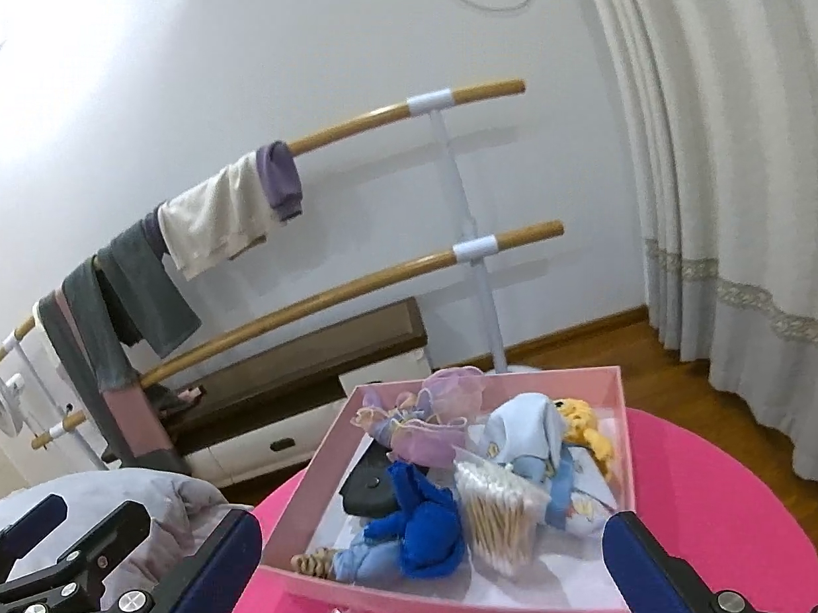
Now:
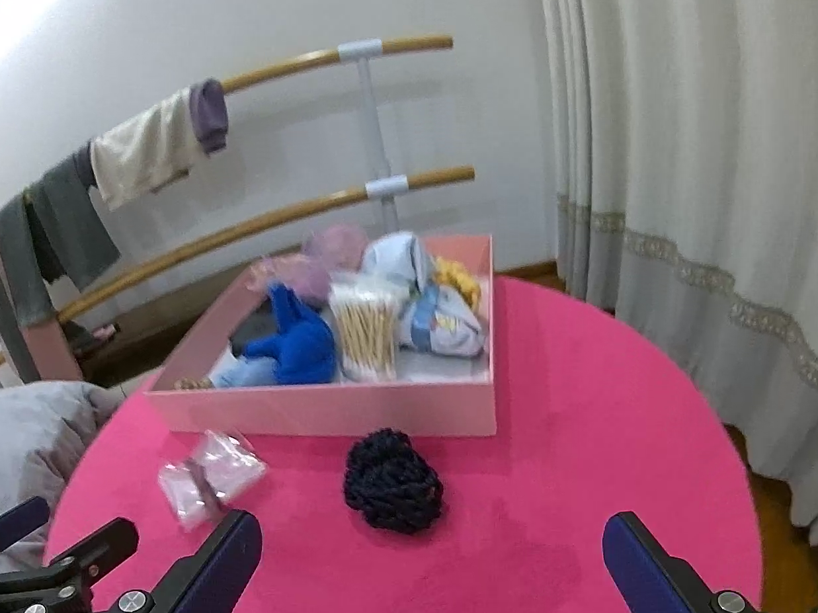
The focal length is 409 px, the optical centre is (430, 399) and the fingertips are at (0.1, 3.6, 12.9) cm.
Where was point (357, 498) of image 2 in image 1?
out of view
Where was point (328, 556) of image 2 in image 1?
out of view
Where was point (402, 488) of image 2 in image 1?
out of view
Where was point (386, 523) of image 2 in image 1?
out of view
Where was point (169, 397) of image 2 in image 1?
[289, 578]
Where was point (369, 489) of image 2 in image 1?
out of view
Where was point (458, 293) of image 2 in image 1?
[592, 460]
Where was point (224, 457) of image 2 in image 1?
out of view
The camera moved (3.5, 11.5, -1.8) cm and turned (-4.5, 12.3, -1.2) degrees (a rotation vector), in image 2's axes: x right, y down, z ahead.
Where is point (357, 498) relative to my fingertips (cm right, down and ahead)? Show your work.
In image 1: out of view, so can't triangulate
Depth ≈ 22.2 cm
Right of the camera ≈ -4.1 cm
Down from the camera ≈ 5.5 cm
Offset = (right, down, depth) - fingertips = (-4.1, 5.5, 22.2) - (0.1, 3.6, 12.9) = (-4.2, 1.9, 9.3) cm
Is that point where the fingertips would close? no
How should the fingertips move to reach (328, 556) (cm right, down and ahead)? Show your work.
In image 1: out of view, so can't triangulate
Depth ≈ 21.6 cm
Right of the camera ≈ -5.8 cm
Down from the camera ≈ 8.9 cm
Offset = (right, down, depth) - fingertips = (-5.8, 8.9, 21.6) - (0.1, 3.6, 12.9) = (-5.9, 5.3, 8.7) cm
Is that point where the fingertips would close? no
